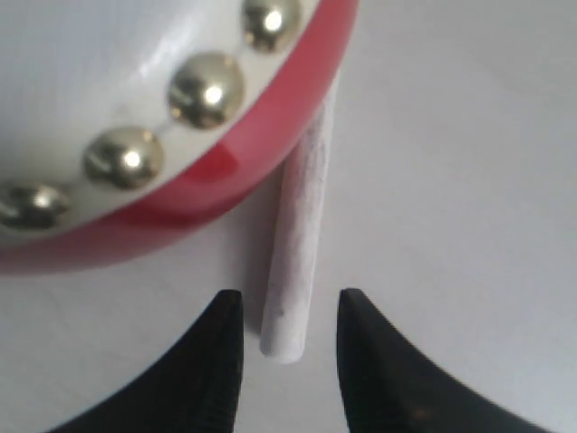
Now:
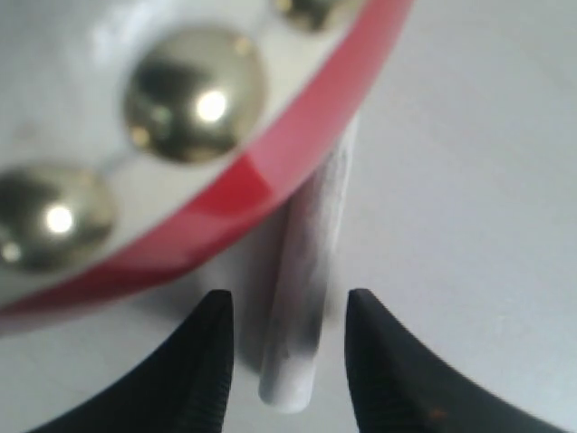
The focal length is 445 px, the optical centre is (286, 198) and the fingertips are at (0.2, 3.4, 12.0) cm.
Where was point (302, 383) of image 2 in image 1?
[296, 336]
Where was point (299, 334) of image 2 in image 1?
[292, 296]
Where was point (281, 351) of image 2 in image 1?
[277, 310]
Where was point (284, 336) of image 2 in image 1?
[280, 297]
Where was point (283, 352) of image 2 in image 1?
[279, 311]
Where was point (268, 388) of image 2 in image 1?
[267, 341]
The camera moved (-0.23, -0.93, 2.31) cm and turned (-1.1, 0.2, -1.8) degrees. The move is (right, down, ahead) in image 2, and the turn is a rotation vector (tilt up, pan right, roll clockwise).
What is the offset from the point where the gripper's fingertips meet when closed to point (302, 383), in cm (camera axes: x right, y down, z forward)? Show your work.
Match in image 1: (296, 336)
Lens distortion: small
Corrected for the turn = (296, 336) rotated by (1.1, -0.2, 1.8) degrees = (290, 327)
Parallax in y = 327 - 383 = -56 px
Pixels from centre = 327 - 198 = 129 px
Depth = (focal length · move down - pixels from centre · move ahead) / parallax = (445 · (-0.93) - 129 · 2.31) / (-56) = (-413.85 - 297.99) / (-56) = -711.84 / (-56) = 12.7 cm
Right of the camera = (x - centre x) · depth / focal length = (302 - 286) · 12.7 / 445 = 0.5 cm
Down from the camera = (y - centre y) · depth / focal length = (383 - 198) · 12.7 / 445 = 5.3 cm
Offset = (right, down, depth) - fingertips = (0.5, 5.3, 12.7) - (0.2, 3.4, 12.0) = (0.3, 1.9, 0.7) cm
Between the fingers? no
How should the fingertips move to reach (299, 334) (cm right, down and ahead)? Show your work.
Match in image 1: (292, 296)
Lens distortion: small
Corrected for the turn = (292, 296) rotated by (1.1, -0.2, 1.8) degrees = (287, 287)
Parallax in y = 287 - 334 = -47 px
Pixels from centre = 287 - 198 = 89 px
Depth = (focal length · move down - pixels from centre · move ahead) / parallax = (445 · (-0.93) - 89 · 2.31) / (-47) = (-413.85 - 205.59) / (-47) = -619.44 / (-47) = 13.2 cm
Right of the camera = (x - centre x) · depth / focal length = (299 - 286) · 13.2 / 445 = 0.4 cm
Down from the camera = (y - centre y) · depth / focal length = (334 - 198) · 13.2 / 445 = 4.0 cm
Offset = (right, down, depth) - fingertips = (0.4, 4.0, 13.2) - (0.2, 3.4, 12.0) = (0.2, 0.6, 1.2) cm
Between the fingers? maybe
